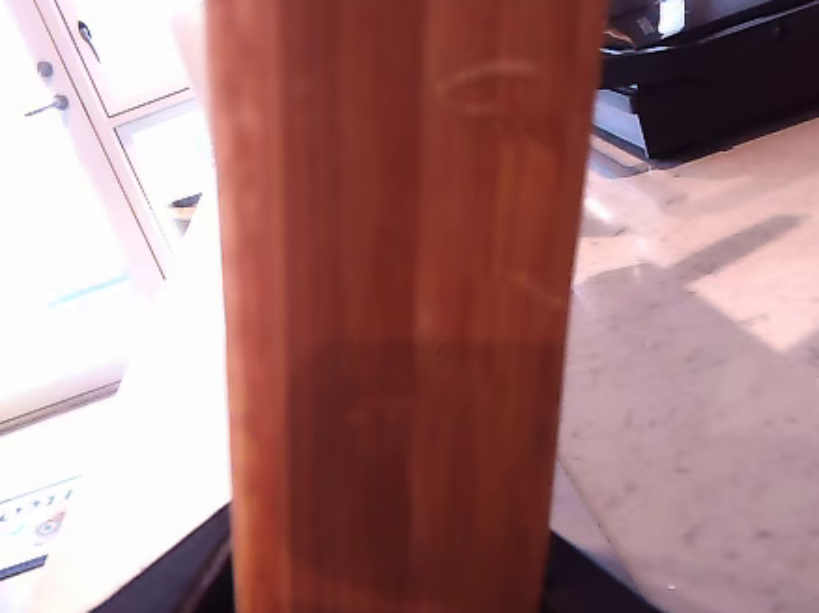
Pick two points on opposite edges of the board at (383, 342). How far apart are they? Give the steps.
True span ≈ 3.6 cm
Edge pixels: (227, 342), (565, 342)
Span in pixels = 565 - 227 = 338 px
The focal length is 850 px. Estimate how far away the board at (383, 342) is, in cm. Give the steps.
Distance from the camera = focal length × true span / span in pixels = 850 × 3.6 / 338 = 9.1 cm
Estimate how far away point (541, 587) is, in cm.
9.9
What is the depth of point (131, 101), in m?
2.646
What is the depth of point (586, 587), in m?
0.101
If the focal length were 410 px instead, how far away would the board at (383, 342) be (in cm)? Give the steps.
Distance from the camera = focal length × true span / span in pixels = 410 × 3.6 / 338 = 4.4 cm
